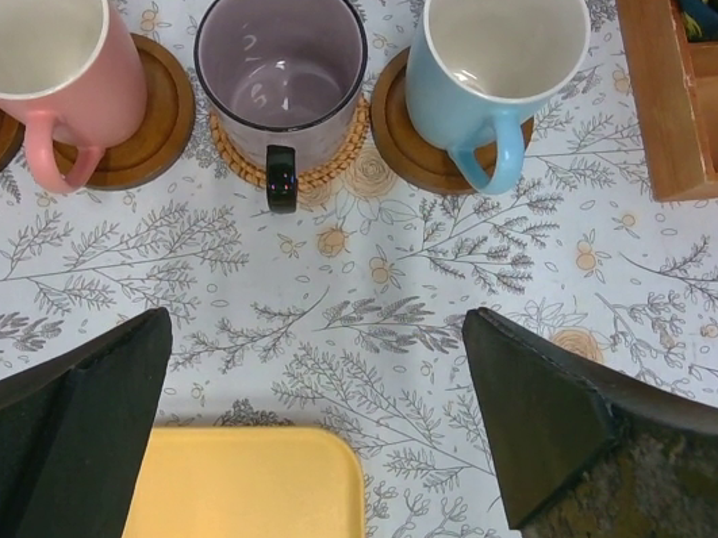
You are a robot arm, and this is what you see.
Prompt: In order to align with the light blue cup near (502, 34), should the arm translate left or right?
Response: right

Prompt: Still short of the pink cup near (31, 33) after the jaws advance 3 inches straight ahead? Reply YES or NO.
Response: YES

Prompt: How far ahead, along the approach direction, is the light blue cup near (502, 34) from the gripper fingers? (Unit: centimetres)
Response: 21.2

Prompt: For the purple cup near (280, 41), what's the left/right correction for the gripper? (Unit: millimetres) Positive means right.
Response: -24

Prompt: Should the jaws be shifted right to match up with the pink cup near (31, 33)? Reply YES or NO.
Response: NO

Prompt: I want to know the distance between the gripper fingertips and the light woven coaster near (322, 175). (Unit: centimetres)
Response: 21.4

